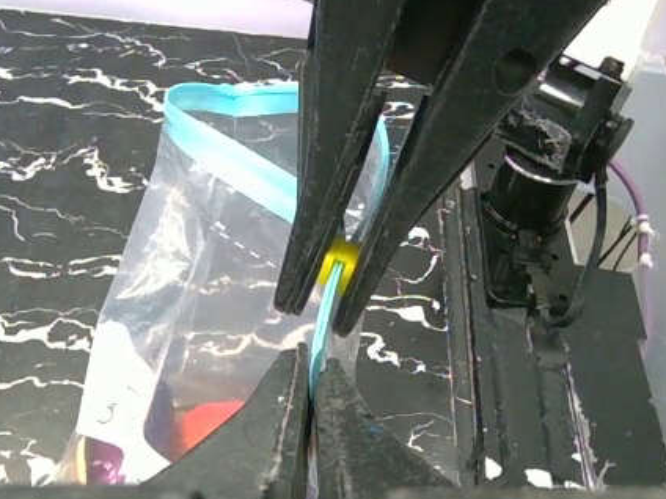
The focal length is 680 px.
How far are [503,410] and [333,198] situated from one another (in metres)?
0.318

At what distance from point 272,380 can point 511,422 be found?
1.103ft

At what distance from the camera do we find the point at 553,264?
0.514 meters

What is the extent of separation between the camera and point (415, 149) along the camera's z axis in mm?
150

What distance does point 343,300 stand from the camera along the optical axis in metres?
0.170

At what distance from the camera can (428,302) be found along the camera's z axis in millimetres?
488

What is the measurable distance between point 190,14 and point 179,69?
105 millimetres

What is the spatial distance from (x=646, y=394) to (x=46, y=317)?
15.85 inches

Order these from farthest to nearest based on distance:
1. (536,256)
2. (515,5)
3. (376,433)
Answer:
(536,256)
(515,5)
(376,433)

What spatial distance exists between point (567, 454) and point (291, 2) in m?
0.522

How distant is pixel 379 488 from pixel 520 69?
0.094 meters

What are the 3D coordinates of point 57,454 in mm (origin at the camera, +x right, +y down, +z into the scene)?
(-159, 118, 382)

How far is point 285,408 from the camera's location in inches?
4.32

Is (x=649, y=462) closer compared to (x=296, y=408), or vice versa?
(x=296, y=408)

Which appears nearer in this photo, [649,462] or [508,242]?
[649,462]

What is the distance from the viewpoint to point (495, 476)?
1.315 feet

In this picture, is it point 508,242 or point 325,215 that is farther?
point 508,242

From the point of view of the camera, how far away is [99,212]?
0.516 meters

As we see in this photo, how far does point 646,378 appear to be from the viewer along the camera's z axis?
1.500ft

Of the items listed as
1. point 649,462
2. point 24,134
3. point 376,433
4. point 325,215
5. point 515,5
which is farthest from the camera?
point 24,134

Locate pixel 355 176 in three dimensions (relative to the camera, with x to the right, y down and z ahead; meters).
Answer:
(0.005, -0.016, 0.156)

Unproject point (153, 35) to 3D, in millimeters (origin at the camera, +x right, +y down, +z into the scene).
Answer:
(-181, -214, 690)

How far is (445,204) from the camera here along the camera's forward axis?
0.559 meters
